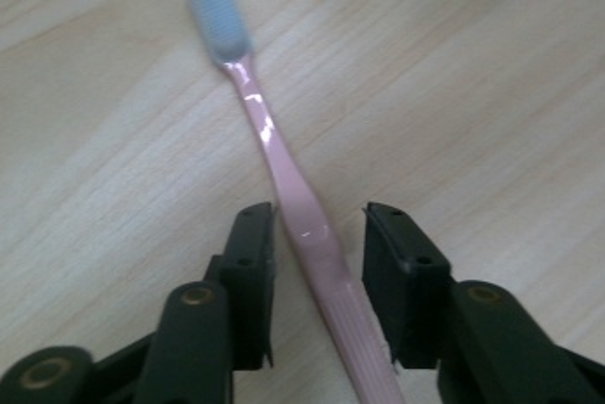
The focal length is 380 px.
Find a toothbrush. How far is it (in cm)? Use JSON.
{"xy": [341, 299], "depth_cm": 11.7}
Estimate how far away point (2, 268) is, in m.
0.11
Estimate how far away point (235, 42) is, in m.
0.11
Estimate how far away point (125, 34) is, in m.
0.11
